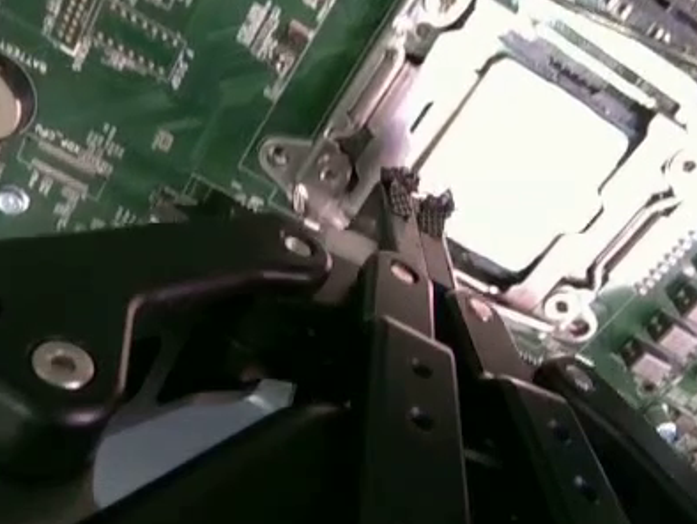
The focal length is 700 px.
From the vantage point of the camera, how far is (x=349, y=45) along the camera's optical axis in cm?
15.7

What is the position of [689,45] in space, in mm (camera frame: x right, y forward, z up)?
(75, 153, 48)

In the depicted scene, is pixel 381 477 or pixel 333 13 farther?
pixel 333 13

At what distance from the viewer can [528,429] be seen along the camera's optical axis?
0.305ft

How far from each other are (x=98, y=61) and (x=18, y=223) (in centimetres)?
5.1

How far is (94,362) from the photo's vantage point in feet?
0.24

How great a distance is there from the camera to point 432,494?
0.07 meters

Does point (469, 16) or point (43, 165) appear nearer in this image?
point (469, 16)

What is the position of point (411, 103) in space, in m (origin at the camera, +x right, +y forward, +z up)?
(0.014, 0.156, 0.035)

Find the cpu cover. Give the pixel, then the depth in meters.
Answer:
(441, 9), 0.146 meters

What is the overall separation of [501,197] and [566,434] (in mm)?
80

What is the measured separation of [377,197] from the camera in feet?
0.51

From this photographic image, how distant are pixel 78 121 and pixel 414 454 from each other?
0.417 ft

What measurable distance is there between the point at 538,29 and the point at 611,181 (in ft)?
0.13

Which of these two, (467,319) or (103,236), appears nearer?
(103,236)

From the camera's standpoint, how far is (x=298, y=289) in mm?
109

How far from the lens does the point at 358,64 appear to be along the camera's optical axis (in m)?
0.16

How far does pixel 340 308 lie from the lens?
0.11 metres
